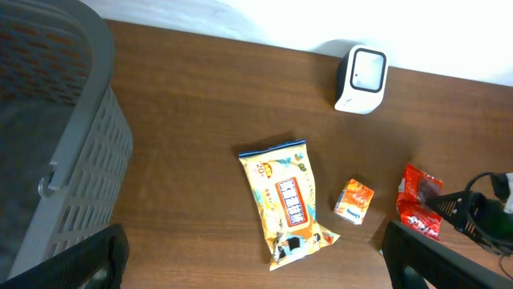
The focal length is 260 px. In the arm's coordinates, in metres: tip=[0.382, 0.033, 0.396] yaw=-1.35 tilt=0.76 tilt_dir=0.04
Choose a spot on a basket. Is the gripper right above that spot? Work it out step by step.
Basket: at (56, 39)
Spot straight below the gripper: (219, 225)
Offset right in the picture ≈ -0.203 m
Offset up in the picture ≈ 0.203 m
Picture right, in the arm's axes = (cos(yaw), sin(yaw)) = (cos(-1.35), sin(-1.35)) = (0.219, -0.976)
Picture up, in the arm's axes = (-sin(yaw), cos(yaw)) = (0.976, 0.219)
Move = offset right × picture right + offset up × picture up = -0.203 × (0.219, -0.976) + 0.203 × (0.976, 0.219) = (0.154, 0.243) m
New position = tip + move = (0.382, 0.033) + (0.154, 0.243) = (0.536, 0.276) m
Length of the move = √(0.154² + 0.243²) = 0.288 m
Lined up (within 0.02 m)? 0.288 ≥ 0.02, so no
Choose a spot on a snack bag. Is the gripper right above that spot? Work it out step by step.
Snack bag: at (276, 165)
Spot straight below the gripper: (219, 225)
Offset right in the picture ≈ 0.104 m
Offset up in the picture ≈ 0.110 m
Picture right, in the arm's axes = (cos(yaw), sin(yaw)) = (cos(-1.35), sin(-1.35)) = (0.219, -0.976)
Picture up, in the arm's axes = (-sin(yaw), cos(yaw)) = (0.976, 0.219)
Move = offset right × picture right + offset up × picture up = 0.104 × (0.219, -0.976) + 0.110 × (0.976, 0.219) = (0.130, -0.077) m
New position = tip + move = (0.382, 0.033) + (0.130, -0.077) = (0.512, -0.044) m
Length of the move = √(0.130² + (-0.077)²) = 0.151 m
Lined up (within 0.02 m)? 0.151 ≥ 0.02, so no
